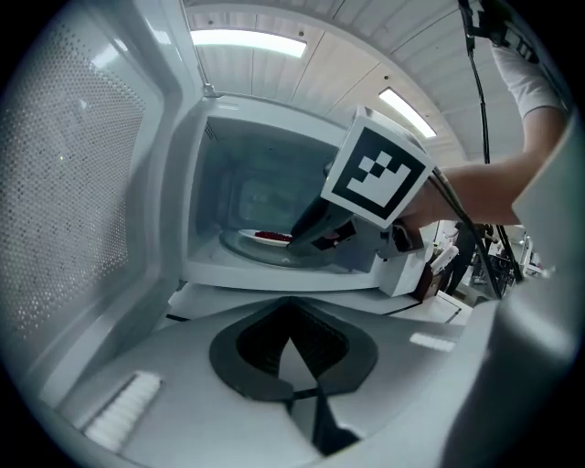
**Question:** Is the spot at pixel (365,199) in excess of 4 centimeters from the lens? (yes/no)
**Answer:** yes

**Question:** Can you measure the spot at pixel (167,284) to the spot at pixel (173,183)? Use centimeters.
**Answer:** roughly 10.4 centimeters

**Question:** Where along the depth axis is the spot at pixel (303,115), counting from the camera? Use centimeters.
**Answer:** roughly 13.7 centimeters

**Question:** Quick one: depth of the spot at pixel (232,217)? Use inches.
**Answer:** roughly 14.7 inches

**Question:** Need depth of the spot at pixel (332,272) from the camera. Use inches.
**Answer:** roughly 7.8 inches

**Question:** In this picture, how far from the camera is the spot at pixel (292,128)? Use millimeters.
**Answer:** roughly 139 millimeters

